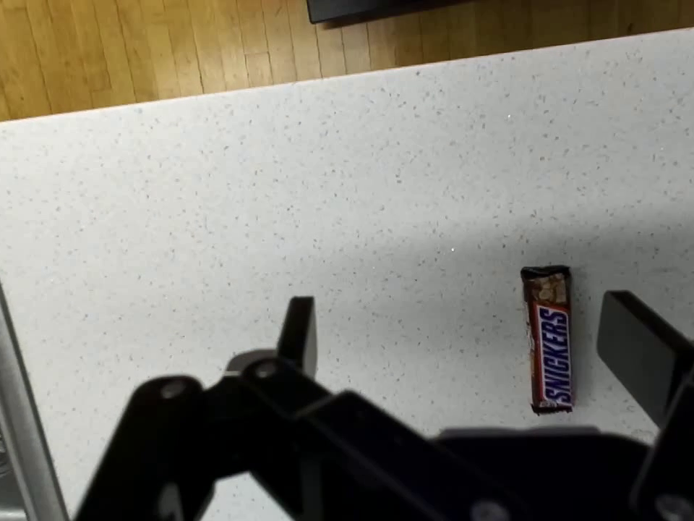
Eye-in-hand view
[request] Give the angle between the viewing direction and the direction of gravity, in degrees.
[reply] 18
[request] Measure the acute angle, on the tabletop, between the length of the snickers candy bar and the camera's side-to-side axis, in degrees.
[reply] 83
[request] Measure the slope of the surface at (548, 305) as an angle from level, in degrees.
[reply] 7
